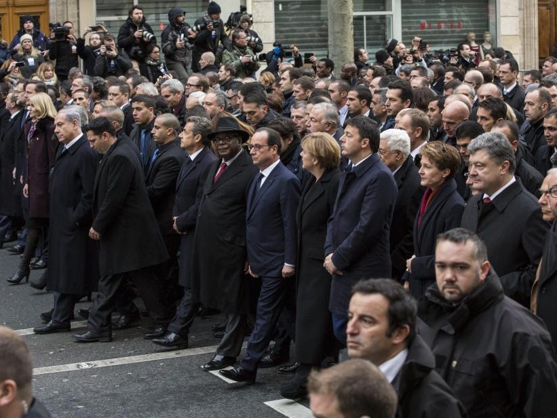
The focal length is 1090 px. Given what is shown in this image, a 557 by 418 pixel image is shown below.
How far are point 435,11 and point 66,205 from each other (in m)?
20.0

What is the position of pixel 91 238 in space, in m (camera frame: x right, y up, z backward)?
(-1.74, -0.27, -10.11)

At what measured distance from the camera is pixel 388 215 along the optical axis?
25.1ft

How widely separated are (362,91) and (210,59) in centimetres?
627

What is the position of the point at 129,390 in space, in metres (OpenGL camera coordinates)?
(-1.12, -1.37, -8.24)

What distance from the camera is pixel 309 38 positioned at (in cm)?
2762

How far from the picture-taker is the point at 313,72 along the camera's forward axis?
1764 centimetres

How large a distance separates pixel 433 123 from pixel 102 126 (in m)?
3.33

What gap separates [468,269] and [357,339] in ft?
2.56

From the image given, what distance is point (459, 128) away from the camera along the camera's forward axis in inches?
336

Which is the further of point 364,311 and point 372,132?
point 372,132

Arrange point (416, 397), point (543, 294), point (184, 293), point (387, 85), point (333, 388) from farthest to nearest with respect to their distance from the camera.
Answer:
point (387, 85), point (184, 293), point (543, 294), point (416, 397), point (333, 388)

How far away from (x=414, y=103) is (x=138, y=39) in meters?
8.73

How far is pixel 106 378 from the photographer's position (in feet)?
28.2

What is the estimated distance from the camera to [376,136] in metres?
7.78

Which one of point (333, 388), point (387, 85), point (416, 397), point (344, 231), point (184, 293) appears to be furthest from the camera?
point (387, 85)

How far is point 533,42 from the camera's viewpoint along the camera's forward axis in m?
28.9

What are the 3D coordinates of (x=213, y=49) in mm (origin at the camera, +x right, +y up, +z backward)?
(-1138, 2792, -19057)

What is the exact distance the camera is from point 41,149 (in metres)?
11.9

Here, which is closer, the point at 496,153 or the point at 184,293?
the point at 496,153

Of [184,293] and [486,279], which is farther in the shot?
[184,293]

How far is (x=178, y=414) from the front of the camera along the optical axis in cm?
760

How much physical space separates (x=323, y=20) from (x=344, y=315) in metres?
20.9
